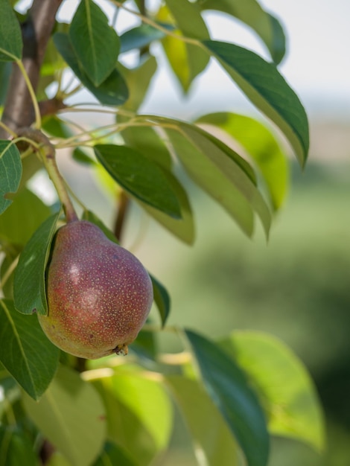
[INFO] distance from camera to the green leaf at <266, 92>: 0.658 m
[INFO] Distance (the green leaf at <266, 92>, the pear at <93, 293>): 0.171 m
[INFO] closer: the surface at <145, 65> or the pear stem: The pear stem
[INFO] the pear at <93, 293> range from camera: 0.573 m
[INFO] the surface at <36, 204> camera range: 0.838 m
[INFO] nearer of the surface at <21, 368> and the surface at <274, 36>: The surface at <21, 368>
